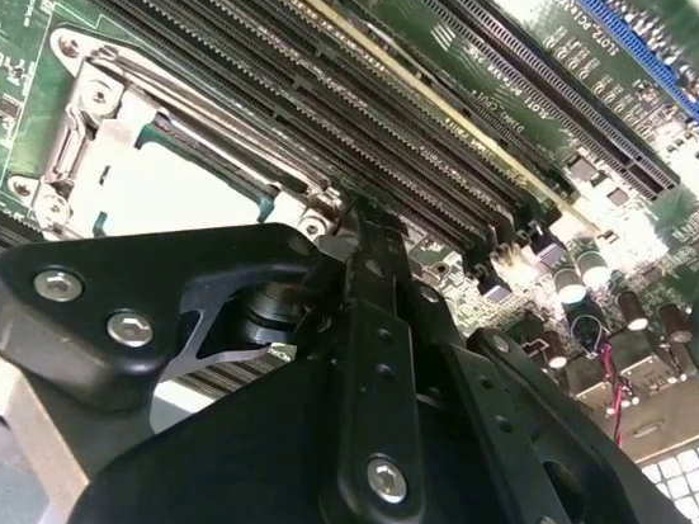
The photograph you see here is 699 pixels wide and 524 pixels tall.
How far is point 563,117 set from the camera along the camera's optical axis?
4.85 inches

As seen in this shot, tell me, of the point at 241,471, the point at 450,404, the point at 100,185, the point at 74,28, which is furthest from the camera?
the point at 100,185

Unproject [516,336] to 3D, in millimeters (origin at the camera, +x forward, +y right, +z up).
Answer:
(180, 59, -26)

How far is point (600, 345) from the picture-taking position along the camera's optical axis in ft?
0.522

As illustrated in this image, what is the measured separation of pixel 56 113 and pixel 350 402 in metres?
0.127

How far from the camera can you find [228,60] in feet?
0.415

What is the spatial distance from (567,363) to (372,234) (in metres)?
0.101

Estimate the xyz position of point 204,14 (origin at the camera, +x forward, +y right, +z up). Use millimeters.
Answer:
(119, -35, 60)

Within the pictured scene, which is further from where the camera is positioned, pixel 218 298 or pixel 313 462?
pixel 218 298

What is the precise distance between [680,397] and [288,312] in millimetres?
138

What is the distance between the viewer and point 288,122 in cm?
13.7

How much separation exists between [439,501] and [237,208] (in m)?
0.104

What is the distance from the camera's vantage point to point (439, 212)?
0.152 meters

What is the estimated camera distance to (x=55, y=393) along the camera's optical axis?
66 millimetres

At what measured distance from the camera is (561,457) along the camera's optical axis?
96mm

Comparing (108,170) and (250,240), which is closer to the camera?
(250,240)

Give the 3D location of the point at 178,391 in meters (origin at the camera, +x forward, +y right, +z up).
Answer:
(0.220, -0.076, -0.057)

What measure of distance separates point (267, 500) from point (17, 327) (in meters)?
0.039

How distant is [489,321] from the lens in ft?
0.595

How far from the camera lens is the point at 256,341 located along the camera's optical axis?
0.107 m

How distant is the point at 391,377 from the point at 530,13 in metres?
0.091

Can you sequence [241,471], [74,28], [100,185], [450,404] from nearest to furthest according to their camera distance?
[241,471] → [450,404] → [74,28] → [100,185]

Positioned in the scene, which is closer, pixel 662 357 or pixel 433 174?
pixel 433 174
